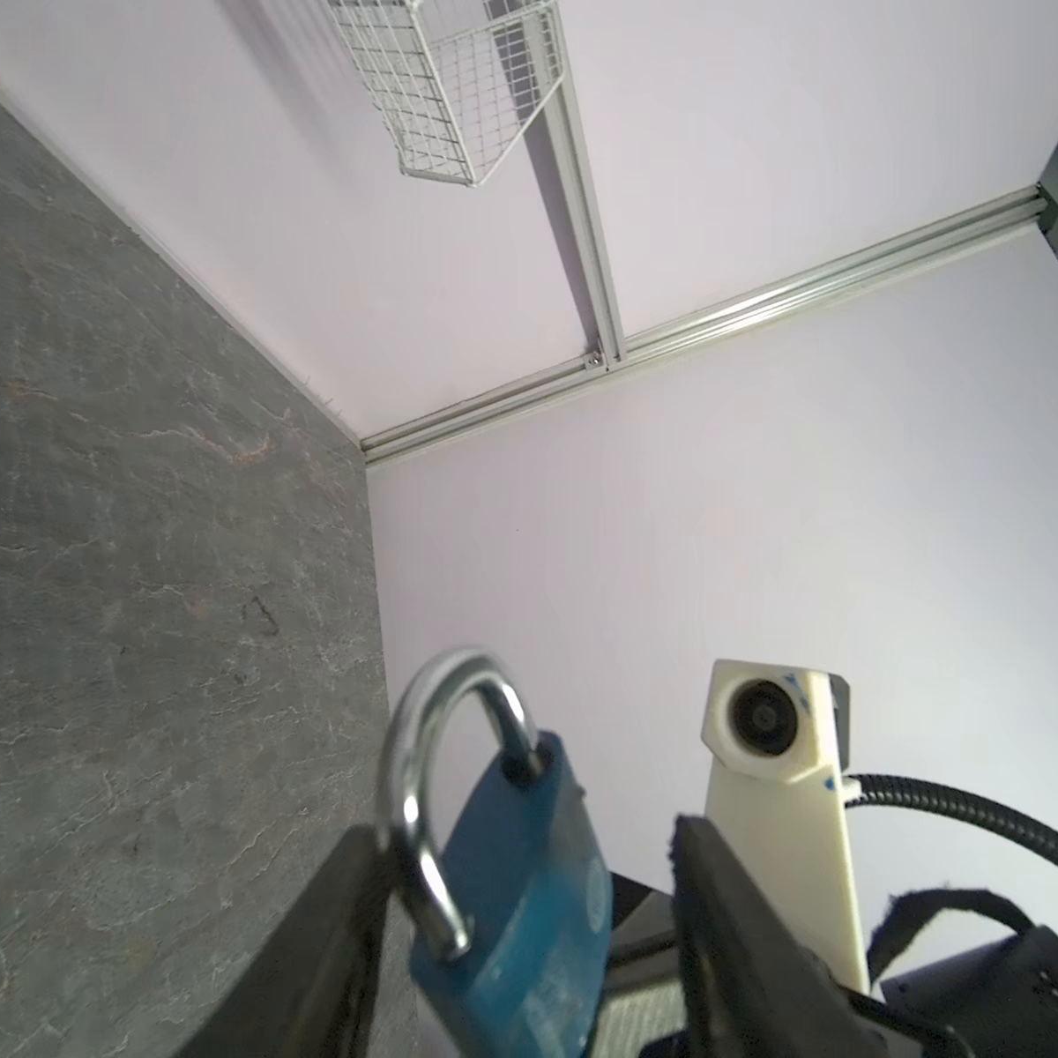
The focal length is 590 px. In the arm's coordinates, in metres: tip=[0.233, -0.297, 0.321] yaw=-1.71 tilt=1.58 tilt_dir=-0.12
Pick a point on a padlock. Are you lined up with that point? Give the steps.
Padlock: at (511, 901)
Going straight down, the gripper lands: left of the image
Error right in the image ≈ -0.006 m (as if seen from straight overhead; perspective puts the point's pixel right of the landing spot)
Error up in the image ≈ -0.010 m
Image right, in the arm's axes = (cos(yaw), sin(yaw)) = (cos(-1.71), sin(-1.71)) = (-0.139, -0.990)
Image up, in the arm's axes = (-sin(yaw), cos(yaw)) = (0.990, -0.139)
Move = error right × image right + error up × image up = -0.006 × (-0.139, -0.990) + (-0.010) × (0.990, -0.139) = (-0.009, 0.007) m
New position = tip + move = (0.233, -0.297) + (-0.009, 0.007) = (0.224, -0.290) m
Length of the move = √((-0.009)² + 0.007²) = 0.011 m
Lined up (within 0.02 m)? 0.011 < 0.02, so yes
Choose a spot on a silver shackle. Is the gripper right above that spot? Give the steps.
Silver shackle: at (441, 920)
Going straight down, the gripper lands: left of the image
Error right in the image ≈ -0.012 m (as if seen from straight overhead; perspective puts the point's pixel right of the landing spot)
Error up in the image ≈ -0.014 m
Image right, in the arm's axes = (cos(yaw), sin(yaw)) = (cos(-1.71), sin(-1.71)) = (-0.139, -0.990)
Image up, in the arm's axes = (-sin(yaw), cos(yaw)) = (0.990, -0.139)
Move = error right × image right + error up × image up = -0.012 × (-0.139, -0.990) + (-0.014) × (0.990, -0.139) = (-0.012, 0.014) m
New position = tip + move = (0.233, -0.297) + (-0.012, 0.014) = (0.221, -0.283) m
Length of the move = √((-0.012)² + 0.014²) = 0.018 m
Lined up (within 0.02 m)? 0.018 < 0.02, so yes
